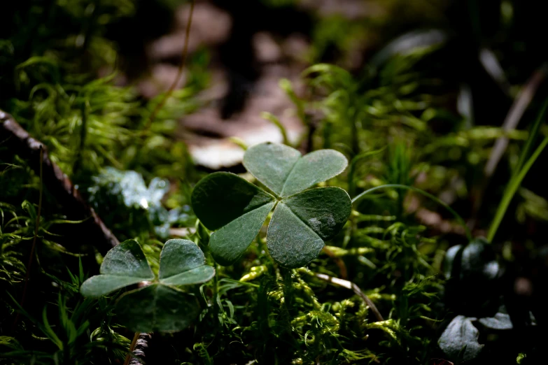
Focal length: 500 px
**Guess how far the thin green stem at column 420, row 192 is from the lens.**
Roughly 11.2 centimeters.

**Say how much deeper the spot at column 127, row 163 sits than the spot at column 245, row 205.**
Roughly 4.3 centimeters.

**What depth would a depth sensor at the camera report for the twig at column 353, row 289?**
Roughly 10.8 centimeters.

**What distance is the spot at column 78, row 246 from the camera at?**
Roughly 11.3 centimeters.

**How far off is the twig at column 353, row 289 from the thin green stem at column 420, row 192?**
Roughly 2.6 centimeters.

